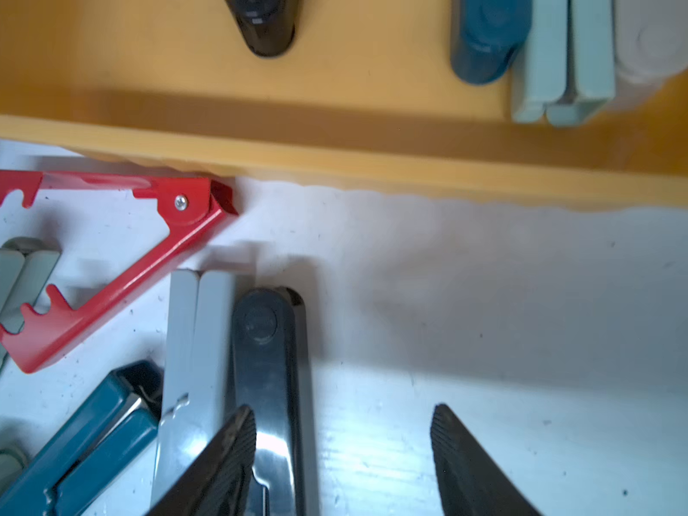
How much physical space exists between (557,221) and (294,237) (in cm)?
14.2

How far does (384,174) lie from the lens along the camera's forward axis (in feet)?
0.294

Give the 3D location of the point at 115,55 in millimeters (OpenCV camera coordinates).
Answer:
(-145, -119, 181)

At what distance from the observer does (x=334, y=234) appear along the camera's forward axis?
0.164 meters

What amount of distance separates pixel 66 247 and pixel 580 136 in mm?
304

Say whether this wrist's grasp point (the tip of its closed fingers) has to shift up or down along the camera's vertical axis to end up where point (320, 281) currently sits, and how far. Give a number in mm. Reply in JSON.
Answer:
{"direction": "up", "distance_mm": 37}

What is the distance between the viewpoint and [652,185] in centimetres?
8.3

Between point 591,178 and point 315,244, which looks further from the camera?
point 315,244

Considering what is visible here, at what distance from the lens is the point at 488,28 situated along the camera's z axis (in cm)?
13.2

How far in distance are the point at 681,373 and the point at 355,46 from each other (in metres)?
0.232

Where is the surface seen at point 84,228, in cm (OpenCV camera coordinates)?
(-16.1, -1.7, 17.9)

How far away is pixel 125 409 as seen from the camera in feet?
0.479

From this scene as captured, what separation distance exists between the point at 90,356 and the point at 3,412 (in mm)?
63

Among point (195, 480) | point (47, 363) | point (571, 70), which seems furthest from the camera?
point (47, 363)

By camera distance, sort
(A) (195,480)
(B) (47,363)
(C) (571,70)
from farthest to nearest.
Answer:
(B) (47,363) → (C) (571,70) → (A) (195,480)

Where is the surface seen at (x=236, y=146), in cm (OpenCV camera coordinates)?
(-3.5, -3.4, 9.5)

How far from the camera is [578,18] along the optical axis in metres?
0.133

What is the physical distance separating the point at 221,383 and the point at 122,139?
10.4 centimetres

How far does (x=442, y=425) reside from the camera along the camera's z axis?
0.085m

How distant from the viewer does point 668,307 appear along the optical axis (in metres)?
0.146

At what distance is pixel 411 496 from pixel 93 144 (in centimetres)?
20.1

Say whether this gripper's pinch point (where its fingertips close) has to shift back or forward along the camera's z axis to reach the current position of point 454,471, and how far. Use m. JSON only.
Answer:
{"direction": "back", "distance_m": 0.019}

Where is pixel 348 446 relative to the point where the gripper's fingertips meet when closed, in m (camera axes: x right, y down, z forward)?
(0.002, 0.044, 0.059)

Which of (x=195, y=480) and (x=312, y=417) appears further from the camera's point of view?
(x=312, y=417)

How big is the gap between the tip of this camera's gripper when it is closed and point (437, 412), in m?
0.030

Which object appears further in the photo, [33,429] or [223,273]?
[33,429]

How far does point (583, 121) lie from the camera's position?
0.487 ft
